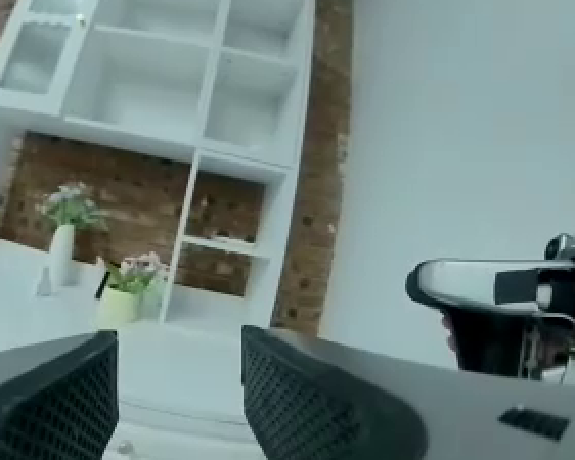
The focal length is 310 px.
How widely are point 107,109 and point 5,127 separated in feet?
1.244

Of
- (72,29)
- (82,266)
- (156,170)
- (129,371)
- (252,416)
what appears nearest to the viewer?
(252,416)

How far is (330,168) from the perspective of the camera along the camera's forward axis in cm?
127.0

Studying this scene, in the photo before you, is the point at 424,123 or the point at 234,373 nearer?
the point at 234,373

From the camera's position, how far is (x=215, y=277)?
110.8 cm

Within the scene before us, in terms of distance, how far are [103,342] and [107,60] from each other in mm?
1136

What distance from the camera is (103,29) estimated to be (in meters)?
0.686

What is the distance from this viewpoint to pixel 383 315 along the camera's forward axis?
3.132ft

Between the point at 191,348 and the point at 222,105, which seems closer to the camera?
the point at 191,348

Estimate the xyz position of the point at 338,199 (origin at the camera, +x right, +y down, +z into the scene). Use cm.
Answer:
(20.5, -11.9, 128.3)

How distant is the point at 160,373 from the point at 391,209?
79.3 cm

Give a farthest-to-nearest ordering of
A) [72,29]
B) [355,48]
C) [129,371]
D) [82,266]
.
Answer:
[355,48] > [82,266] > [72,29] > [129,371]

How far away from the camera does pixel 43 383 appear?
6.1 cm

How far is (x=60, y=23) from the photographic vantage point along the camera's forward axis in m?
0.619

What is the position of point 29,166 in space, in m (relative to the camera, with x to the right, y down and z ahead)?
(-0.939, -0.215, 0.859)

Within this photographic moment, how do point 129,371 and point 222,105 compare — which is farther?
point 222,105

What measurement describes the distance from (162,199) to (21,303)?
0.604 meters

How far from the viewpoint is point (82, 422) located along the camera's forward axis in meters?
0.079

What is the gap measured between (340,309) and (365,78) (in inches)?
35.23

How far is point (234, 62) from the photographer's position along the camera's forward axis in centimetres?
87.1

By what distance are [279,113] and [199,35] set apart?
1.419ft

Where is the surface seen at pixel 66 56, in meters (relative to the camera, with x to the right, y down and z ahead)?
(-0.602, -0.499, 0.634)

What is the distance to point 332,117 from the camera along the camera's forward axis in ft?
4.180
